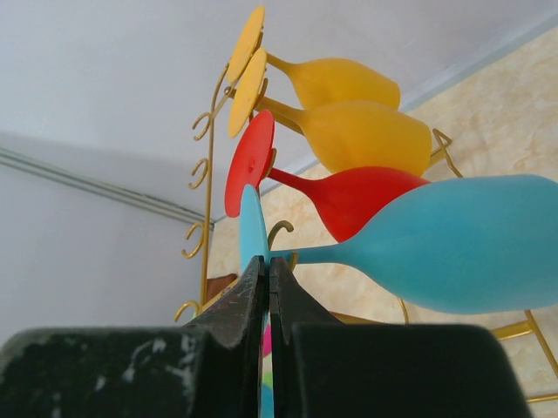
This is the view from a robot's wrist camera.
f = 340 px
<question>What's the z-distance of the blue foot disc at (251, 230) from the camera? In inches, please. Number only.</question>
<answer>6.9</answer>
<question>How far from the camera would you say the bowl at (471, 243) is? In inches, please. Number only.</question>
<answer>6.3</answer>
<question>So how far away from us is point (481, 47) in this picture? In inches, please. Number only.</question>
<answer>20.0</answer>
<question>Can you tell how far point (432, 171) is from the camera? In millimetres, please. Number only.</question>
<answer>515</answer>
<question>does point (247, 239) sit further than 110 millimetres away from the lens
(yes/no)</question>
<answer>Yes.</answer>
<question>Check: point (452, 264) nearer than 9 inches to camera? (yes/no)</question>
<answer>Yes.</answer>
